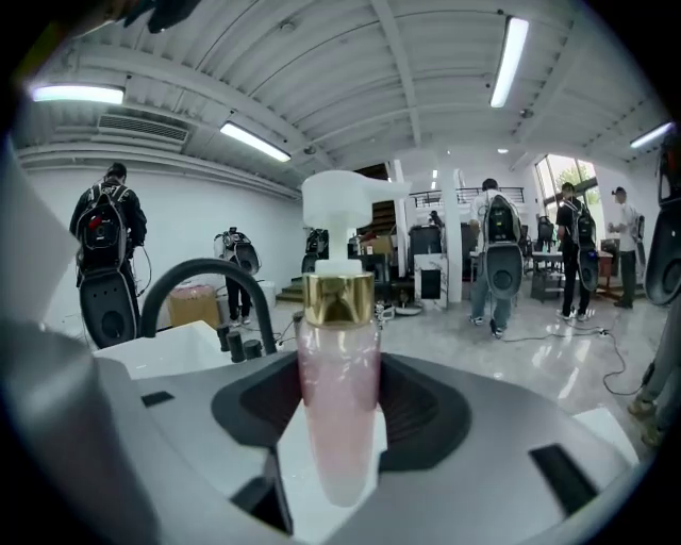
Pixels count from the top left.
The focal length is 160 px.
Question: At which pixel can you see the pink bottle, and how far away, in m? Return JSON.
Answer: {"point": [338, 393], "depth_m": 0.06}

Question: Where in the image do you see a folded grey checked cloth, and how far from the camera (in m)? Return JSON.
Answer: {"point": null, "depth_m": null}

